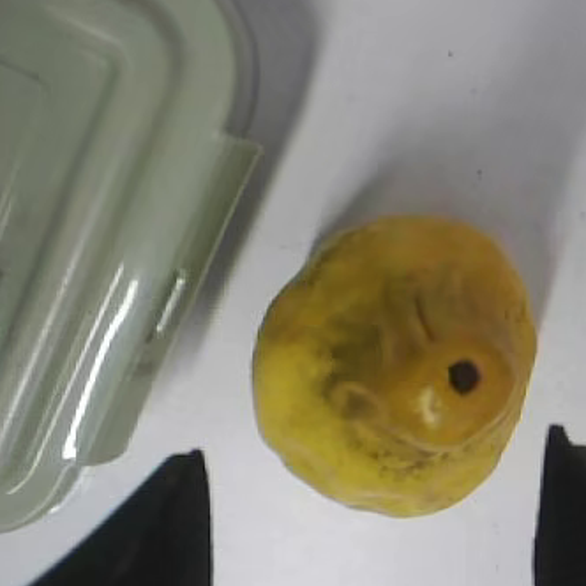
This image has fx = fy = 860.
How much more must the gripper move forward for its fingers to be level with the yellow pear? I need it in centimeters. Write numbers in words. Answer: five centimetres
